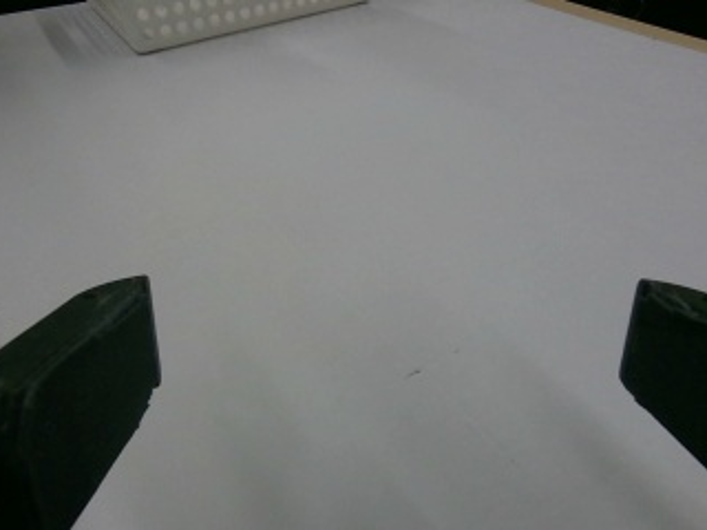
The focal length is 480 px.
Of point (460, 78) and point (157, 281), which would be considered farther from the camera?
point (460, 78)

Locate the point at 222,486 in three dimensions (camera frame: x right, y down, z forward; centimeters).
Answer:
(-4.0, 6.8, 14.5)

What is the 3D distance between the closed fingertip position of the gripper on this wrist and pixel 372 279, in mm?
95

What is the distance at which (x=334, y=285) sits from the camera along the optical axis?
0.672 ft

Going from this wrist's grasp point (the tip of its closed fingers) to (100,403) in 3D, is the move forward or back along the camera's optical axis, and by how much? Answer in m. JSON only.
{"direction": "back", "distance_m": 0.043}

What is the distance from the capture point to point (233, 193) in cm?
25.3

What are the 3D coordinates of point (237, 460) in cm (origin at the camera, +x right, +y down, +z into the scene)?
(-3.7, 6.2, 15.1)

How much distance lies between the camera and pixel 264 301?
198 mm

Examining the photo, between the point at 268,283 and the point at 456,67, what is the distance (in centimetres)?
25.2

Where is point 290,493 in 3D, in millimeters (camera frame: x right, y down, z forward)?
(-19, 69, 144)

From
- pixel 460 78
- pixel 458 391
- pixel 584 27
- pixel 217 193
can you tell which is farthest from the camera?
pixel 584 27

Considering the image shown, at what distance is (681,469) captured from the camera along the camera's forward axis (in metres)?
0.148

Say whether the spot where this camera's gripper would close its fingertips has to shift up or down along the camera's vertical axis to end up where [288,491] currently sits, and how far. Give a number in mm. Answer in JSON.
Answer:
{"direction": "down", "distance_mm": 62}

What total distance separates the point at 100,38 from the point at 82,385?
45.4cm

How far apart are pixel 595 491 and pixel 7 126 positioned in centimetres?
37.3

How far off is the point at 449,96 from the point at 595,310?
0.195 m

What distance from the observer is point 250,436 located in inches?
6.18

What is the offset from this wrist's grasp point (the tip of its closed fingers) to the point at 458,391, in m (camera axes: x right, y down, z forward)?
(0.029, 0.038, 0.056)

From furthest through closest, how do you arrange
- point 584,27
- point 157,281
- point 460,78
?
point 584,27, point 460,78, point 157,281

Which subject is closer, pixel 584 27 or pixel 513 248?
pixel 513 248

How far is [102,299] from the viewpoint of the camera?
0.078m

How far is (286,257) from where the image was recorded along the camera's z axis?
0.714 ft

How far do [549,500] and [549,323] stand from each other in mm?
69

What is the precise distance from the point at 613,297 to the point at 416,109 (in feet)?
0.586

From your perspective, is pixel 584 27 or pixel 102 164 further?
pixel 584 27

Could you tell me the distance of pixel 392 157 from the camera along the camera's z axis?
0.905ft

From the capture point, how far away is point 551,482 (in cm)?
14.6
